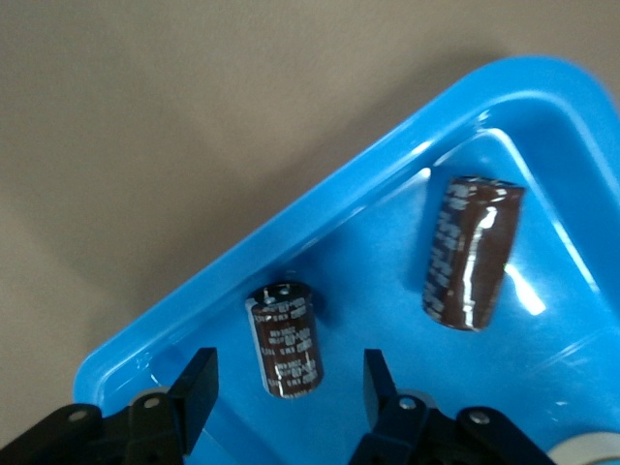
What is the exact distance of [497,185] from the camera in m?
0.141

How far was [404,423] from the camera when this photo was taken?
10.3cm

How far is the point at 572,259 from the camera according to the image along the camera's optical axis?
0.174 m

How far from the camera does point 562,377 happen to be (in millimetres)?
191

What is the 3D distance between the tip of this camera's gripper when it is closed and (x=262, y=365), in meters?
0.015

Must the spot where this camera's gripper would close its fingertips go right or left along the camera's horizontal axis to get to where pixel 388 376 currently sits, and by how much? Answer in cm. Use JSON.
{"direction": "right", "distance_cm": 3.8}

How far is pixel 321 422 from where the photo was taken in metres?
0.209

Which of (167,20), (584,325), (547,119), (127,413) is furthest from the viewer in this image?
(584,325)

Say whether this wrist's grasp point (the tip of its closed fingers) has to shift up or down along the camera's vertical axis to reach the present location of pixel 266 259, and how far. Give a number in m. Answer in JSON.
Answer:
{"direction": "up", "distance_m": 0.053}

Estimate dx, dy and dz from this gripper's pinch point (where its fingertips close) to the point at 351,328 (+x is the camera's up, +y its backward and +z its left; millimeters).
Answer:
(15, -26, -30)

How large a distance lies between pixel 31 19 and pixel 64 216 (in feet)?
0.284

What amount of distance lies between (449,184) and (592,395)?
14.3 cm

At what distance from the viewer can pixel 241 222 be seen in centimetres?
18.1

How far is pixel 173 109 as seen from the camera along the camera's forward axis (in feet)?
0.549

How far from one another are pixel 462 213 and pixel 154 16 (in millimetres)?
151

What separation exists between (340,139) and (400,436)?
119mm

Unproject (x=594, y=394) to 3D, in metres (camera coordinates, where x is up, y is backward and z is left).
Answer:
(-0.082, -0.193, -0.146)

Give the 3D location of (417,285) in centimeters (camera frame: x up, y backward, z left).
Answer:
(-2.4, -18.1, -5.0)

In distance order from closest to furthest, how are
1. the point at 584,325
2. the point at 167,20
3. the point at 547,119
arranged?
the point at 547,119 → the point at 167,20 → the point at 584,325

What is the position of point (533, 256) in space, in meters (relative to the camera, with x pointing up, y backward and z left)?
(-0.009, -0.174, -0.103)

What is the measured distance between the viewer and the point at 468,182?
0.473 feet

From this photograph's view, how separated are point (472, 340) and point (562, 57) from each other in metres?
0.132

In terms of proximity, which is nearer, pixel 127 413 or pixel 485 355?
pixel 127 413

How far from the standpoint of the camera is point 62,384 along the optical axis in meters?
0.215

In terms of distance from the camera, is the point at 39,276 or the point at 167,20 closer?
the point at 167,20

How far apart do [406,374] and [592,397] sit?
0.097m

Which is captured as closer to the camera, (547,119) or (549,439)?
(547,119)
